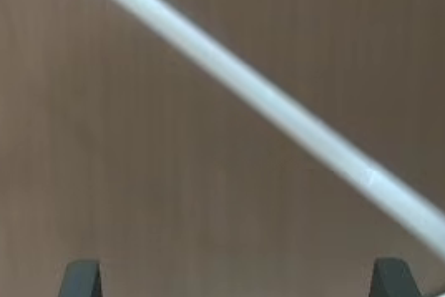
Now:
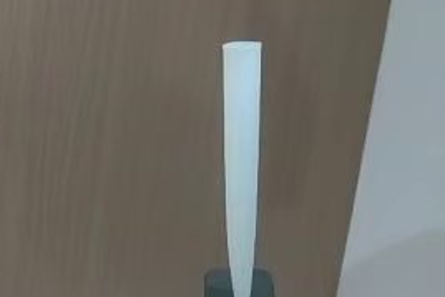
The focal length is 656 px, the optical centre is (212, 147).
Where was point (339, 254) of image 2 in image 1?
out of view
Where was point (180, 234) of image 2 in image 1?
[388, 106]
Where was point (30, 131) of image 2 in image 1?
[227, 0]
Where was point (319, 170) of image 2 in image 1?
out of view
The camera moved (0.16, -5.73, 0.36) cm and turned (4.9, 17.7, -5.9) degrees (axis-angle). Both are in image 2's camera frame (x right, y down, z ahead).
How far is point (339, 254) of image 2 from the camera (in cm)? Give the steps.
In image 1: out of view, so can't triangulate
Depth by eye ≈ 85.4 cm
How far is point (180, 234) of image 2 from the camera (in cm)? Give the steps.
In image 1: (388, 106)
Lens distortion: small
Corrected for the turn = (388, 106) rotated by (-4.9, -17.7, 5.9) degrees = (182, 170)
Disparity in y = 170 - 234 = -64 px
Pixels from centre = 170 - 147 = 23 px
Depth = (focal length * move down - pixels from centre * move ahead) / disparity = (656 * (-5.73) - 23 * 0.36) / (-64) = (-3758.88 - 8.28) / (-64) = -3767.16 / (-64) = 58.9 cm
